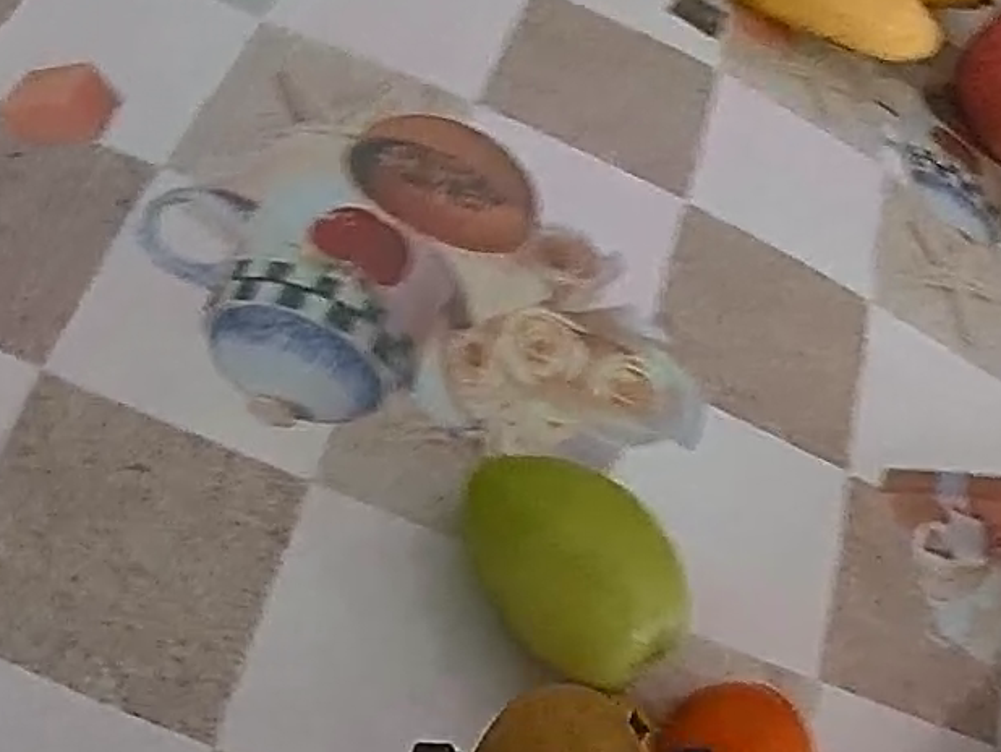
(1) A lid slides in horizontally and hides the orange at column 753, row 733 only after hiding the green mango at column 574, row 558. From which side of the image does it enter: left or right?
[A] left
[B] right
Solution: A
(2) Turn the image a quarter turn anticlockwise: which of the orange at column 753, row 733 or the green mango at column 574, row 558 is then nearer the left-hand edge?
[A] the orange
[B] the green mango
Solution: B
(3) Suppose someone pokes the orange at column 753, row 733 so it slides right in the picture; does it go away from the centre or toward the centre of the frame?
[A] away from the centre
[B] toward the centre
Solution: A
